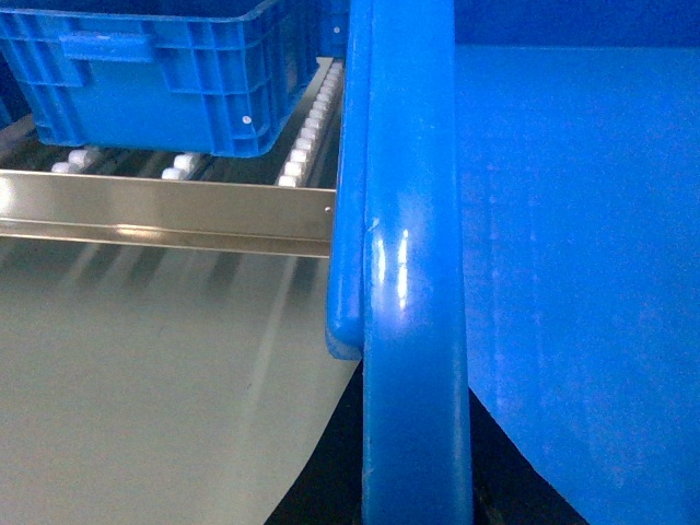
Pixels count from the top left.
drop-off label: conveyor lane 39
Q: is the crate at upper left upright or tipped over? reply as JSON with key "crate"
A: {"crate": "upright"}
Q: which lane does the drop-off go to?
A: lane 39
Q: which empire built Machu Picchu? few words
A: the Inca Empire
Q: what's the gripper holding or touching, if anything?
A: maybe the glossy blue object up close, contact unclear
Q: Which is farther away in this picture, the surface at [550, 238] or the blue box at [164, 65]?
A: blue box at [164, 65]
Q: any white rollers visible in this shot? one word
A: yes
